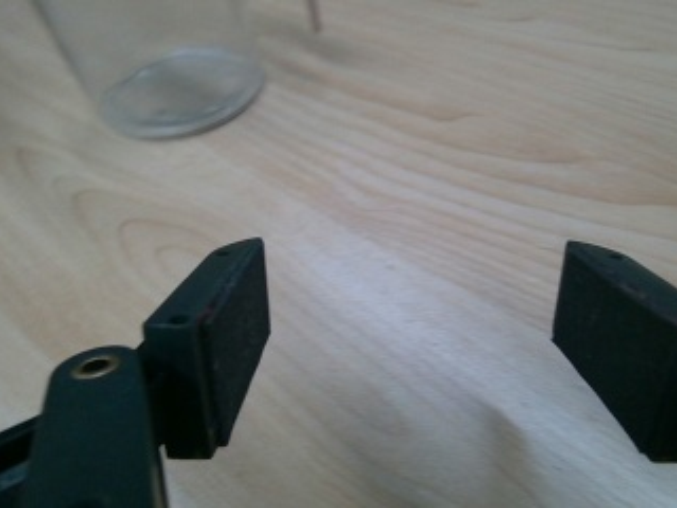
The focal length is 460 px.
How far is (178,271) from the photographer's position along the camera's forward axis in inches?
6.20

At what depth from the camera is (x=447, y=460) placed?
112 mm

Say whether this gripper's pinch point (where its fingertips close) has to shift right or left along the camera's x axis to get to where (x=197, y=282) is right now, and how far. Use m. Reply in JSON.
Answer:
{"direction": "left", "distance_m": 0.041}

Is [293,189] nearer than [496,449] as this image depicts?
No

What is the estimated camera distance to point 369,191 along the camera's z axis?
17.3cm

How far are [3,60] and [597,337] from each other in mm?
315

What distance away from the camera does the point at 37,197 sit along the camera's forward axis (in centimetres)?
18.8

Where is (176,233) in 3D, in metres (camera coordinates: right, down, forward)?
(-0.057, -0.007, 0.169)

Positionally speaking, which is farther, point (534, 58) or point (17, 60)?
point (17, 60)

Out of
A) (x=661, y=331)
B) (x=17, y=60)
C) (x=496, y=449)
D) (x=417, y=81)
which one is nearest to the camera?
(x=661, y=331)

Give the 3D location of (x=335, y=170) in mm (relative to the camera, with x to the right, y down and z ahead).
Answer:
(-1, -33, 182)

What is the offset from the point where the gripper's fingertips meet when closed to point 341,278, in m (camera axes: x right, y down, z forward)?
(-0.016, 0.001, 0.038)

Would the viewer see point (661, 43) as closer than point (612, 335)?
No

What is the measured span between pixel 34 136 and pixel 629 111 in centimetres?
26.2

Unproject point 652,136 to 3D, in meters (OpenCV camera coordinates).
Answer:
(0.129, -0.048, 0.178)

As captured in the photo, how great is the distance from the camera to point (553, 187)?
0.543 feet

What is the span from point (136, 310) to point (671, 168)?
19.8 centimetres

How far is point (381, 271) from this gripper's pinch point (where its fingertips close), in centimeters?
3.8

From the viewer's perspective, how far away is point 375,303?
14.2 cm

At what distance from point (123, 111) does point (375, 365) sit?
14.5 centimetres

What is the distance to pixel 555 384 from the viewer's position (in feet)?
0.394

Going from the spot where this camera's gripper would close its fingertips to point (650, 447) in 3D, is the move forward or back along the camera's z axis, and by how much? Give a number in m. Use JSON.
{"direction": "back", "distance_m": 0.043}

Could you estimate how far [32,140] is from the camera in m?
0.212

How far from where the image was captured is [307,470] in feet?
0.374

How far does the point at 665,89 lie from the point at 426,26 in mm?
123

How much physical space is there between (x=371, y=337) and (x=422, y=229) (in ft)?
0.148

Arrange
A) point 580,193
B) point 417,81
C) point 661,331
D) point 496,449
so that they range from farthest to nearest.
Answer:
point 417,81 → point 580,193 → point 496,449 → point 661,331
